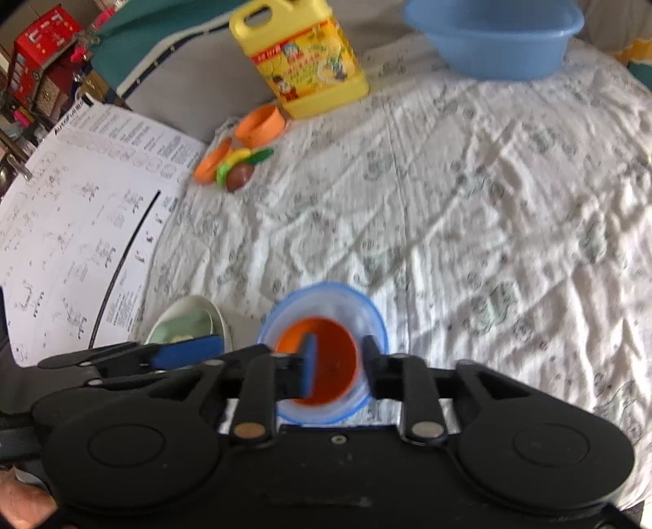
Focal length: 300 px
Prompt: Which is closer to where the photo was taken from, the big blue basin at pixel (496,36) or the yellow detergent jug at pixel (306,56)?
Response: The big blue basin

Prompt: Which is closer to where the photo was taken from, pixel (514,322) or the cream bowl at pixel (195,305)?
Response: Pixel (514,322)

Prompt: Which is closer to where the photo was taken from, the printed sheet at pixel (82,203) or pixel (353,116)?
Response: Pixel (353,116)

